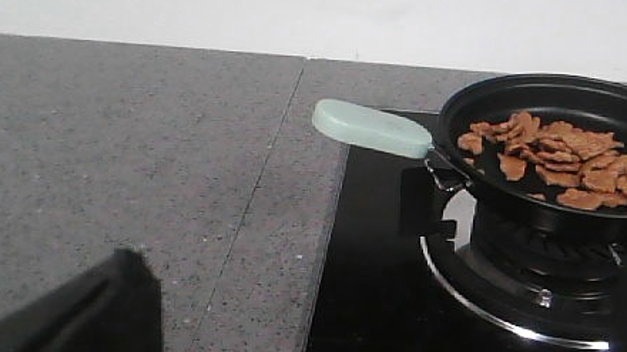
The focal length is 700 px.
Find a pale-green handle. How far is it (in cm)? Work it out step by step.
Pixel: (352, 124)
Endpoints: (314, 114), (432, 144)
Span in pixels = √((432 − 314)² + (144 − 114)²) = 122 px
True span ≈ 6.3 cm
Depth = focal length × true span / span in pixels = 700 × 6.3 / 122 = 36.1 cm
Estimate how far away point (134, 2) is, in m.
0.666
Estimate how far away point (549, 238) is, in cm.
40.3
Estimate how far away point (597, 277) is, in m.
0.396
